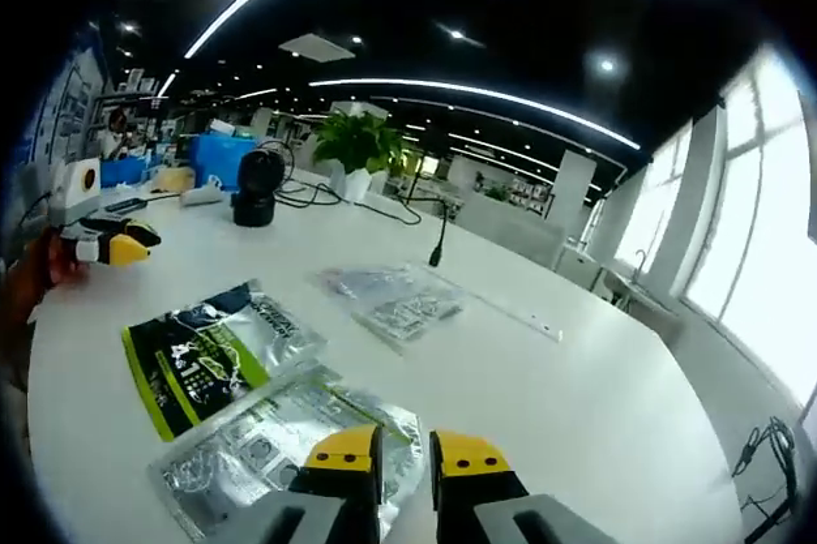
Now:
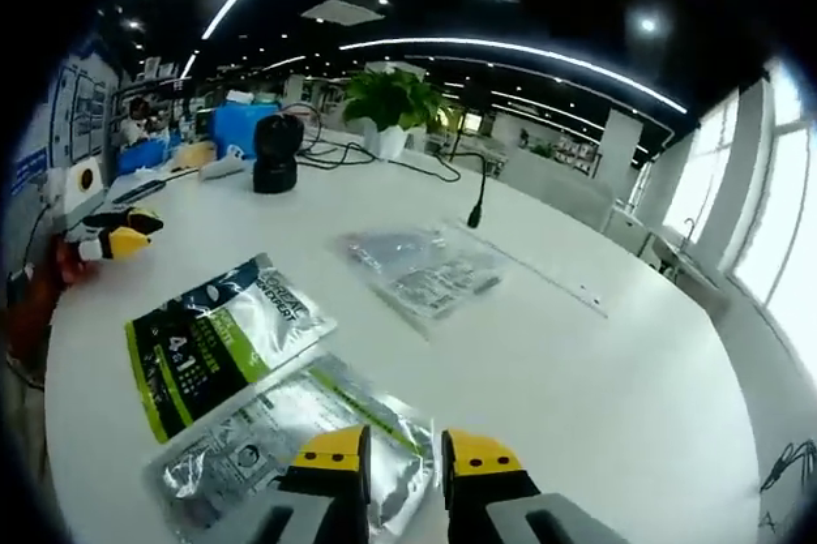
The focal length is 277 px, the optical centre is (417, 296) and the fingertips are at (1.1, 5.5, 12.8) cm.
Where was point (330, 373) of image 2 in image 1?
[328, 382]
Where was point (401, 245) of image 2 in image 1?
[374, 280]
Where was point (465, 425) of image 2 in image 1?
[451, 428]
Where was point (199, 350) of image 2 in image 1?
[202, 358]
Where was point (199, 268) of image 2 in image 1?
[190, 286]
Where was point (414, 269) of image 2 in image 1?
[387, 300]
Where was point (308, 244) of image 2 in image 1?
[290, 276]
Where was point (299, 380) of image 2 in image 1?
[300, 386]
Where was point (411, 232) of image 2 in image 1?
[381, 270]
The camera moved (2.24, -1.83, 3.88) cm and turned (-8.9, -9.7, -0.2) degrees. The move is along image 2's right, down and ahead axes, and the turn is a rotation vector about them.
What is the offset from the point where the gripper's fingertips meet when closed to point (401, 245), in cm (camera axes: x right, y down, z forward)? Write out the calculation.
In image 1: (374, 280)
Lens distortion: small
With the camera's turn undone = (374, 280) rotated by (8.9, 9.7, 0.2) degrees = (421, 236)
Disparity in x = 421 - 401 = 20 px
Pixels from centre = 421 - 417 = 4 px
Depth = (focal length × move right - pixels from centre × move ahead) / disparity = (277 × 2.24 - 4 × 3.88) / 20 = (620.48 - 15.52) / 20 = 604.96 / 20 = 30.2 cm
Right of the camera = (x - centre x) × depth / focal length = (401 - 417) × 30.2 / 277 = -1.7 cm
Down from the camera = (y - centre y) × depth / focal length = (245 - 296) × 30.2 / 277 = -5.6 cm
From the fingertips = (right, down, depth) - fingertips = (-1.7, -5.6, 30.2) - (1.1, 5.5, 12.8) = (-2.8, -11.1, 17.4) cm
Between the fingers? no
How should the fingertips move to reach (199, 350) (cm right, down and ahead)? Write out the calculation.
In image 1: (202, 358)
Lens distortion: too large to triangulate
Depth ≈ 14.5 cm
Right of the camera ≈ -15.2 cm
Down from the camera ≈ 3.7 cm
From the fingertips = (right, down, depth) - fingertips = (-15.2, 3.7, 14.5) - (1.1, 5.5, 12.8) = (-16.3, -1.8, 1.7) cm
Between the fingers? no
